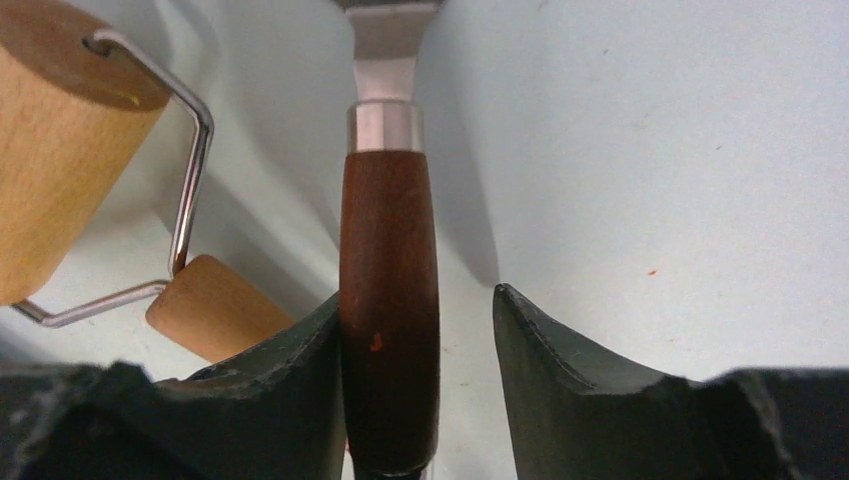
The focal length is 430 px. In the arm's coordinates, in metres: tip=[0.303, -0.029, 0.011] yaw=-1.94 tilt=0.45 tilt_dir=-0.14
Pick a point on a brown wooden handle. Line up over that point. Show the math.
Brown wooden handle: at (387, 269)
Where the gripper would land: (426, 292)
Error right in the picture: about -0.005 m
Error up in the picture: about 0.028 m
Picture right, in the arm's axes = (cos(yaw), sin(yaw)) = (cos(-1.94), sin(-1.94)) = (-0.361, -0.933)
Picture up, in the arm's axes = (-sin(yaw), cos(yaw)) = (0.933, -0.361)
Move = error right * picture right + error up * picture up = -0.005 * (-0.361, -0.933) + 0.028 * (0.933, -0.361) = (0.028, -0.005) m
Target = tip + move = (0.303, -0.029) + (0.028, -0.005) = (0.331, -0.034) m
Distance to move = sqrt(0.028^2 + (-0.005)^2) = 0.028 m
Lined up before moving (within 0.02 m)? 0.028 >= 0.02, so no
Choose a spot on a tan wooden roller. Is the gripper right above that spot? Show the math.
Tan wooden roller: at (83, 102)
Where the gripper would land: (426, 292)
Error right in the picture: about -0.076 m
Error up in the picture: about 0.068 m
Picture right, in the arm's axes = (cos(yaw), sin(yaw)) = (cos(-1.94), sin(-1.94)) = (-0.361, -0.933)
Picture up, in the arm's axes = (-sin(yaw), cos(yaw)) = (0.933, -0.361)
Move = error right * picture right + error up * picture up = -0.076 * (-0.361, -0.933) + 0.068 * (0.933, -0.361) = (0.091, 0.046) m
Target = tip + move = (0.303, -0.029) + (0.091, 0.046) = (0.394, 0.017) m
Distance to move = sqrt(0.091^2 + 0.046^2) = 0.102 m
Lined up (within 0.02 m)? 0.102 >= 0.02, so no
